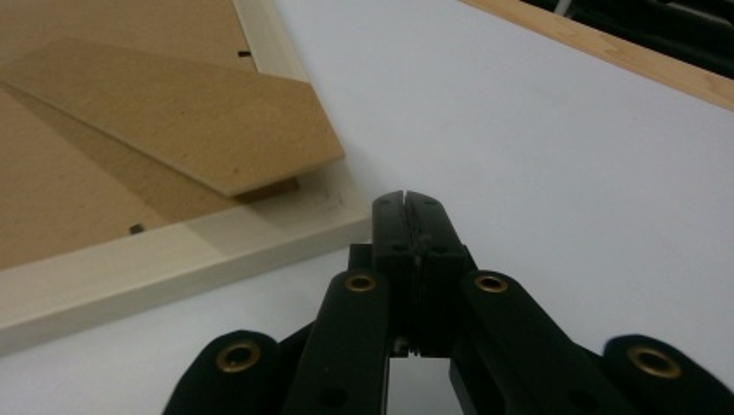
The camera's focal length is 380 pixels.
The distance from the camera to the surface at column 523, row 294 is 6.9 centimeters.
Of the two, the surface at column 399, row 116 and the surface at column 113, row 303, the farther is the surface at column 399, row 116.
Of the surface at column 130, row 334 and the surface at column 263, row 52, the one sitting further away is the surface at column 263, row 52.
Relative to the camera, the surface at column 315, row 70 is deeper than the surface at column 610, row 306 by 7.7 centimeters.
A string stretched from the surface at column 113, row 303 to the surface at column 610, row 306 would measure 19.3 centimeters.
The segment joining the surface at column 263, row 52 and the surface at column 315, row 70 has a length of 3.4 centimeters.
